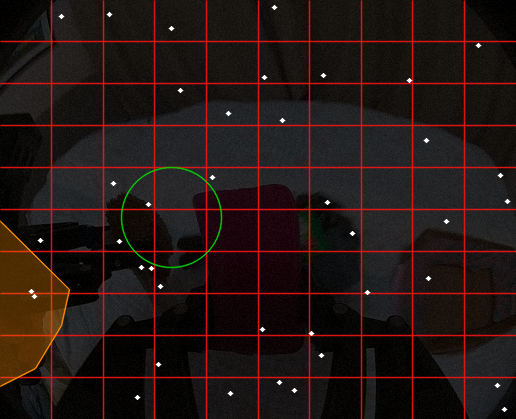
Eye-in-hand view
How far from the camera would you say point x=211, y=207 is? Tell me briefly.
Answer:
Close to 9.4 centimeters.
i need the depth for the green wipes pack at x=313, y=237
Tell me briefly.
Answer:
Looks like 25.9 centimeters.
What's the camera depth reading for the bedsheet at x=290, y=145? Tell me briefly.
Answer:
Around 47.2 centimeters.
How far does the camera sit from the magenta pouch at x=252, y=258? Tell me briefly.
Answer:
Somewhere near 8.5 centimeters.
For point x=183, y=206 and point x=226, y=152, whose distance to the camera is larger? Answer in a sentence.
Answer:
The farther one is point x=226, y=152.
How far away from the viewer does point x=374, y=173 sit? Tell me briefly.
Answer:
38.3 centimeters, roughly.
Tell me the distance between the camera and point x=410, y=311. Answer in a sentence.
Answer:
Its depth is about 19.5 centimeters.
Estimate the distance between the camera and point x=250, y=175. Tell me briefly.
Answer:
Maybe 43.7 centimeters.
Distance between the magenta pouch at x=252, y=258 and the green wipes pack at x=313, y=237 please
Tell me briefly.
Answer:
About 19.0 centimeters.
